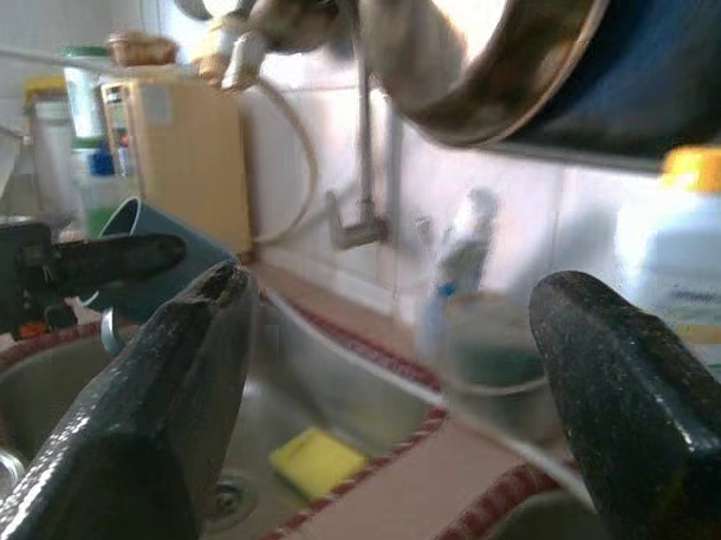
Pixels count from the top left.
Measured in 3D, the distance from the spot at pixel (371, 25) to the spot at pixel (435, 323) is 28.4 centimetres.
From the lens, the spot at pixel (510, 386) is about 35.3 centimetres away.
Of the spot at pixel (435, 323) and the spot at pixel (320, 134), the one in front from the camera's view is the spot at pixel (435, 323).
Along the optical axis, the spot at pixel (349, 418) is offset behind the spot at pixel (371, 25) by 13.7 centimetres.
